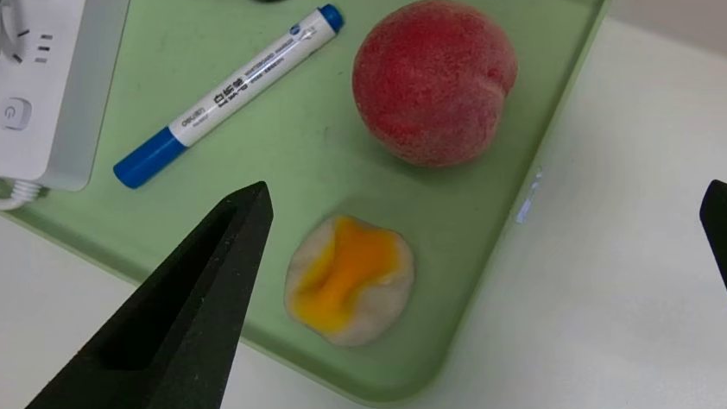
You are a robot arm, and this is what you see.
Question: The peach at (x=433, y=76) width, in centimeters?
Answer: ~6.5 centimeters

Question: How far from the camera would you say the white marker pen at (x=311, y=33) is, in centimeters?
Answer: ~28.8 centimeters

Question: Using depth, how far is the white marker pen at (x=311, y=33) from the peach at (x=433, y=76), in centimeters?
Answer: ~10.4 centimeters

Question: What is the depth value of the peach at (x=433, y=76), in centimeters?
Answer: ~21.7 centimeters

